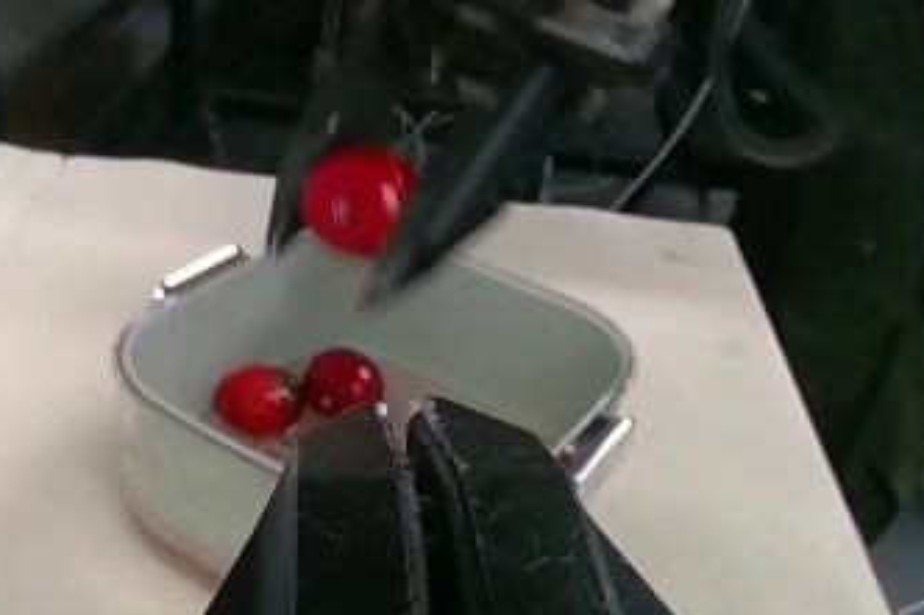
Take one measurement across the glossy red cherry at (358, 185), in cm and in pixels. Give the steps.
Physical size: about 2.8 cm
Endpoints: (331, 247), (375, 148)
Apparent size = sqrt((375 - 331)^2 + (247 - 148)^2) = 108 px
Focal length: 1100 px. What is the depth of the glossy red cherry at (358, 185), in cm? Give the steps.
Distance from the camera = focal length * physical size / apparent size = 1100 * 2.8 / 108 = 28.5 cm
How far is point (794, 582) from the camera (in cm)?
39.7
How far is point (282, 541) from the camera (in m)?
0.07
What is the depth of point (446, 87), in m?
0.28
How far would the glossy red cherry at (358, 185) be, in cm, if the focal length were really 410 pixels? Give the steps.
Distance from the camera = focal length * physical size / apparent size = 410 * 2.8 / 108 = 10.6 cm
